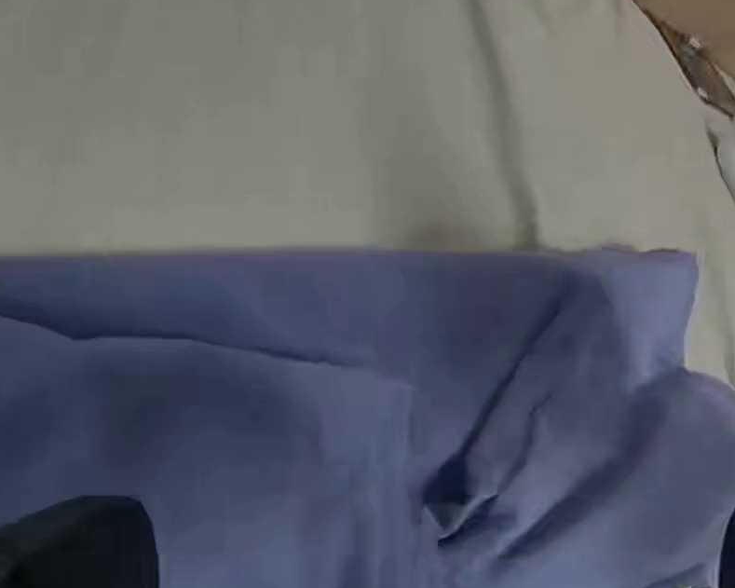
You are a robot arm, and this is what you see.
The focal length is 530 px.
Give an estimate of the distance between the spot at pixel column 230, row 435 and the spot at pixel column 597, row 367. Answer in millimeters. No need to be exact.
153 mm.
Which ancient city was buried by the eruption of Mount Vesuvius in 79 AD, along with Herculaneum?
Pompeii
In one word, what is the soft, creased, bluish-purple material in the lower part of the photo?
Fabric
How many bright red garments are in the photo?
There are no bright red garments in the photo.
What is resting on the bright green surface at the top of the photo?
The surface is beige, not green, and fabric lies on it.
How much distance separates the camera from the spot at pixel column 197, row 61? Answer in millimeters. No need to be exact.
199 mm.
If you stretched a string from the shirt seen at column 172, row 410 straight to the spot at pixel column 570, row 553, how long would it be? Answer in millimeters. No need to be exact.
159 mm.
Let me know the depth of the shirt seen at column 172, row 410. Answer in millimeters. No need to be exact.
148 mm.
